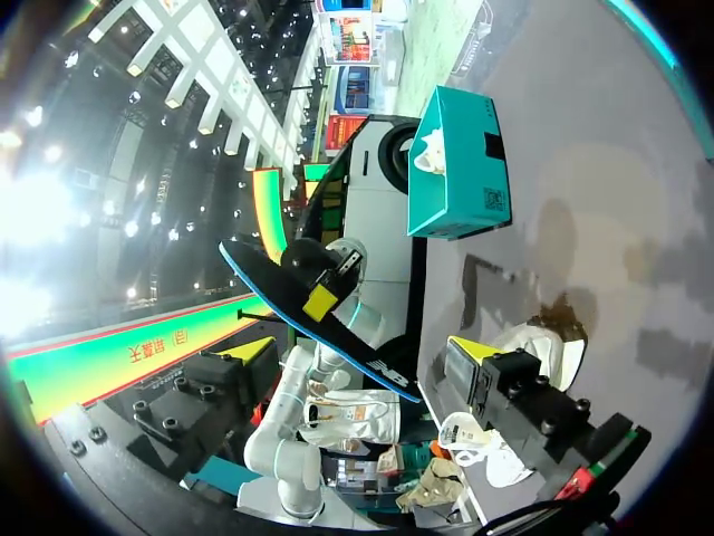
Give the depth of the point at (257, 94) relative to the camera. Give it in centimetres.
592.8 cm
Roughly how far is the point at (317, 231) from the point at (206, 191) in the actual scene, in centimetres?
475.1 cm
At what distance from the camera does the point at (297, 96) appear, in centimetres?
686.2 cm
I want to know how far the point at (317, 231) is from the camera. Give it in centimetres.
279.3 cm
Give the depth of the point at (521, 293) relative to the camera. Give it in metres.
0.344 m
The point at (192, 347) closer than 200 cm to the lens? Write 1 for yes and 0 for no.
0
